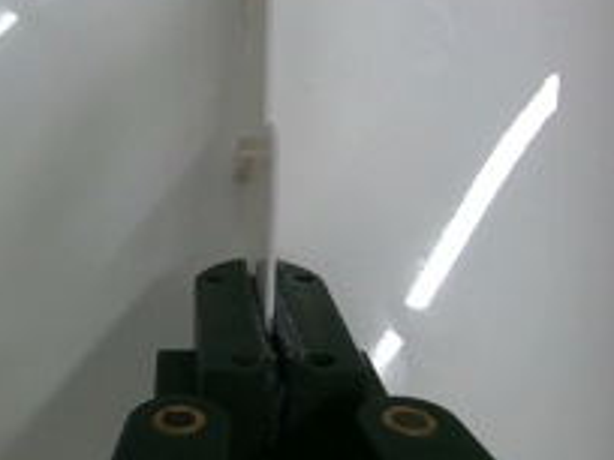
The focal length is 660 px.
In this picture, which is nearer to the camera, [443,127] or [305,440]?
[305,440]

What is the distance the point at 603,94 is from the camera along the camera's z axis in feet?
0.68

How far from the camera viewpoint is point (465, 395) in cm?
18.4

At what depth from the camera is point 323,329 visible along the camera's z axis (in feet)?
0.31

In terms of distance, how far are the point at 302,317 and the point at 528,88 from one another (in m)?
0.13

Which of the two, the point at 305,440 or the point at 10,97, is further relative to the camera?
the point at 10,97

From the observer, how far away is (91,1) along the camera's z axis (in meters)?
0.18

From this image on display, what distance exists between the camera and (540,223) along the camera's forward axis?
19.7 cm

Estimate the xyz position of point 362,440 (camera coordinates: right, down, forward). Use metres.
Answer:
(0.006, 0.024, 0.076)

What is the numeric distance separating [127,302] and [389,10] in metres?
0.11

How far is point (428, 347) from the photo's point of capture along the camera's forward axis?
18.4cm

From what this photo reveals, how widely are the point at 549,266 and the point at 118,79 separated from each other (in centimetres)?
13.0

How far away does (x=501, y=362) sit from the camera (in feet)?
0.62

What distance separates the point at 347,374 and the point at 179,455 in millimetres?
25

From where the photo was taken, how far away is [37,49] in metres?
0.17

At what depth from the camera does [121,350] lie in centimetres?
16.5

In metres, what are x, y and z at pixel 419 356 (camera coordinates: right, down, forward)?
(0.030, 0.035, 0.183)

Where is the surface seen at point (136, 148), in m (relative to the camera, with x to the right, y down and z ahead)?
(-0.046, -0.022, 0.174)

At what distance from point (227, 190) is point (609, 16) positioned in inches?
4.91

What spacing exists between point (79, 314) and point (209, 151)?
56mm

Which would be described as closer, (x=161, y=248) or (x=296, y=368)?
(x=296, y=368)
